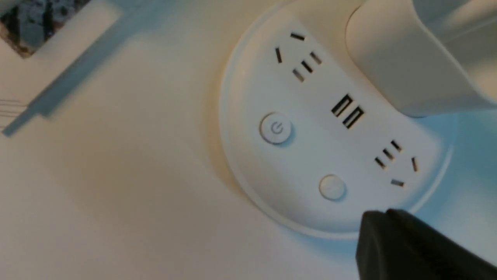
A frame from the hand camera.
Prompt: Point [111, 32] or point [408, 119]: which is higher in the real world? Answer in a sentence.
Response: Point [408, 119] is higher.

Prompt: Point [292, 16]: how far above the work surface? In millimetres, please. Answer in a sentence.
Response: Its height is 27 millimetres.

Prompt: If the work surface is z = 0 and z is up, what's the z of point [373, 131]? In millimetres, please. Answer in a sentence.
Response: It's 30 millimetres up.

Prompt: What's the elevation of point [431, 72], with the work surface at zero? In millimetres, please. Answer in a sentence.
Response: It's 71 millimetres up.

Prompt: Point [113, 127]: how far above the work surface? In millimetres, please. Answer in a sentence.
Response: It's 0 millimetres up.

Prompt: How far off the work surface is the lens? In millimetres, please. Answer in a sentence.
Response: The camera is at 197 millimetres.

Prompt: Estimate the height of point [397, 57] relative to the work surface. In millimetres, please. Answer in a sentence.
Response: It's 60 millimetres up.

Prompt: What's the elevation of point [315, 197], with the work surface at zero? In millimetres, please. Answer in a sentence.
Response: Its height is 30 millimetres.

